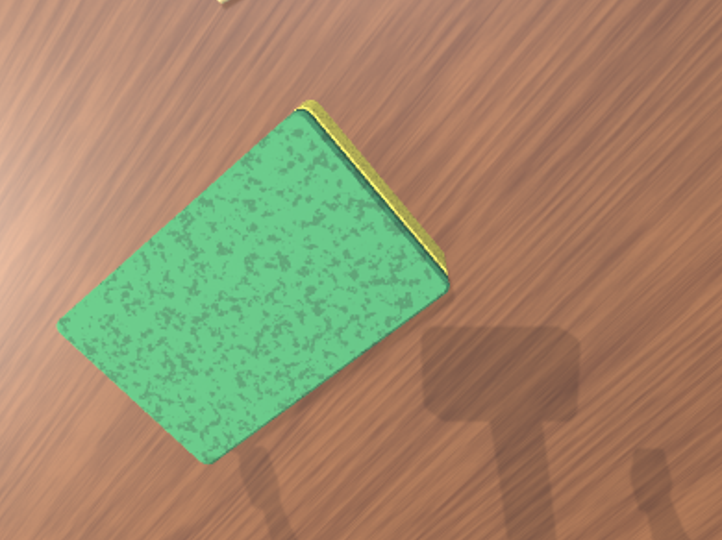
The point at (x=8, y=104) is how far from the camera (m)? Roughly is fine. Around 0.18 metres
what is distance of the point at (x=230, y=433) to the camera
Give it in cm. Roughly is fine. Around 19 centimetres
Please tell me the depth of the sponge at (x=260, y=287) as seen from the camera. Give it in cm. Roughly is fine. Around 17 centimetres
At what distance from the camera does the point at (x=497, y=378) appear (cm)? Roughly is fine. Around 20 centimetres
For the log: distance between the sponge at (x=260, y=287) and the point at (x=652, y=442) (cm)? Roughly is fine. Around 13 centimetres
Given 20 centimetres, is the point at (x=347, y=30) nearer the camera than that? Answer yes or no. Yes
